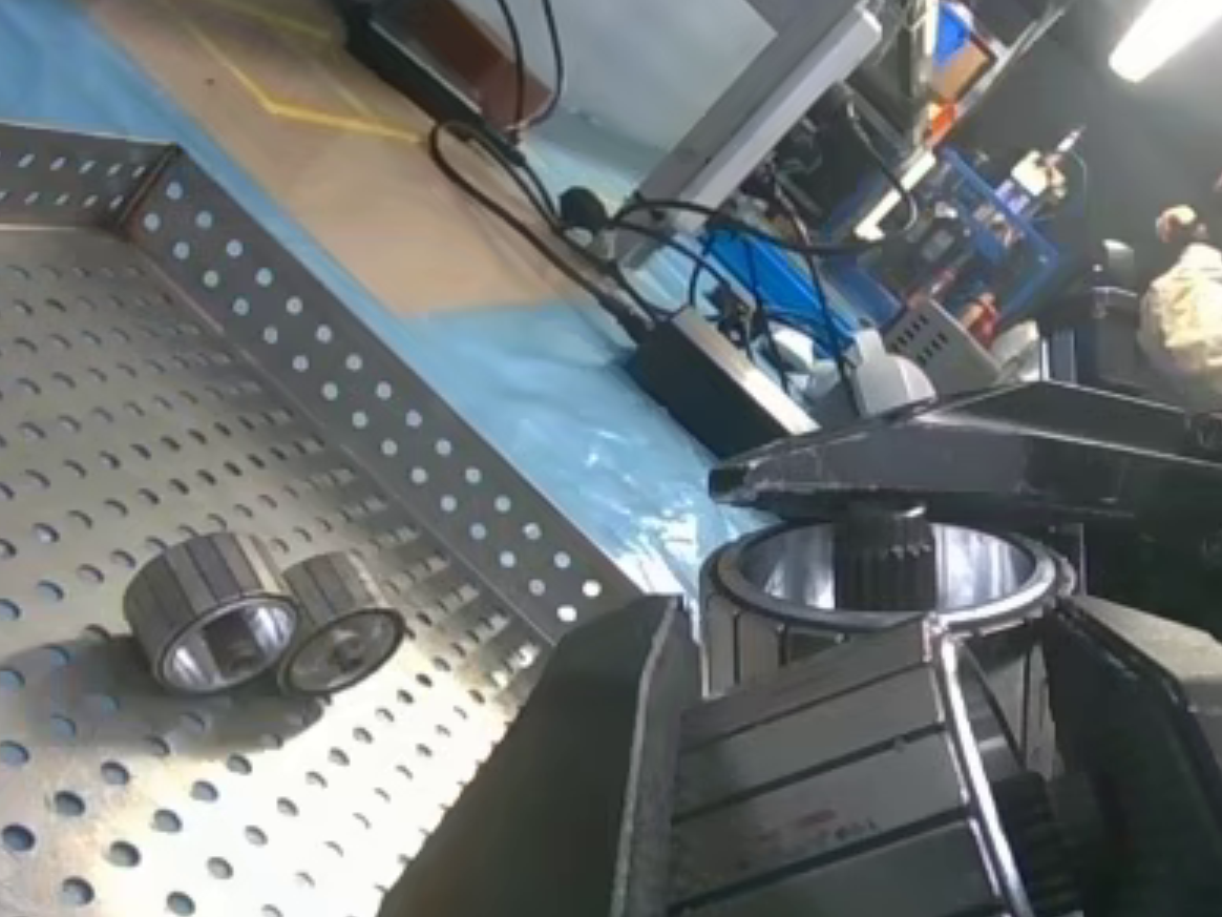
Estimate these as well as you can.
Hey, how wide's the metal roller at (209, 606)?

Roughly 3.2 centimeters.

